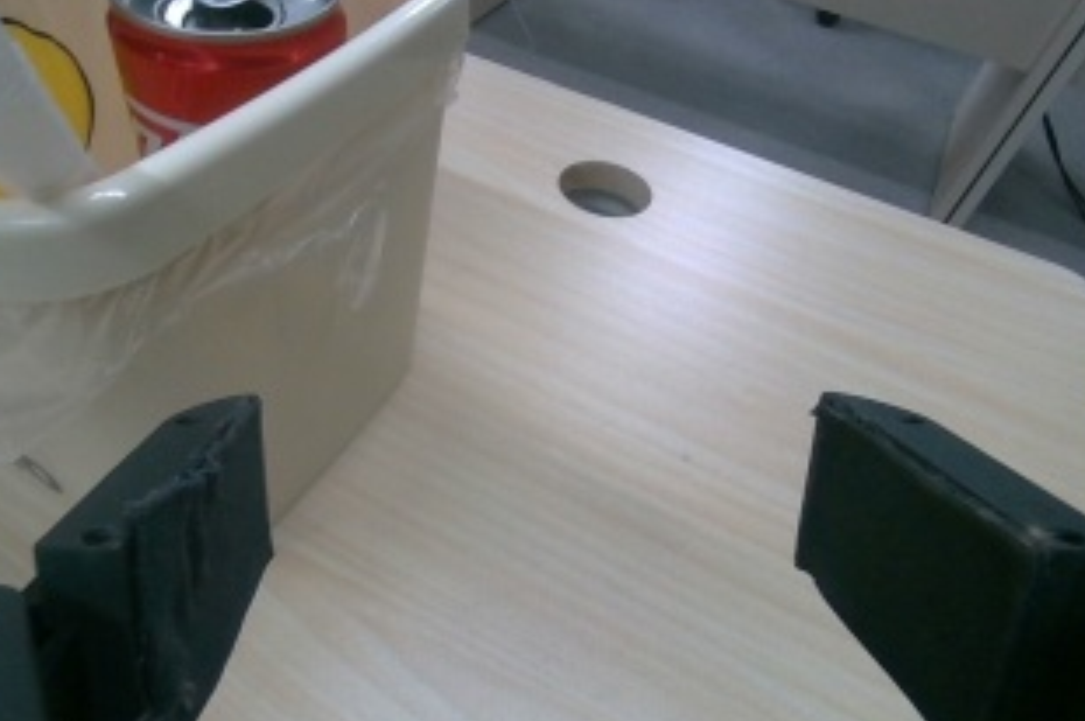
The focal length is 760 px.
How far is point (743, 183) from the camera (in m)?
0.42
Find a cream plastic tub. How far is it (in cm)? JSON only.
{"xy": [292, 334], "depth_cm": 20.0}
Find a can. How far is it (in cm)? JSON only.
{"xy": [204, 54], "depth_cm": 16.7}
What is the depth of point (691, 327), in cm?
34.0
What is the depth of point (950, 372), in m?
0.34
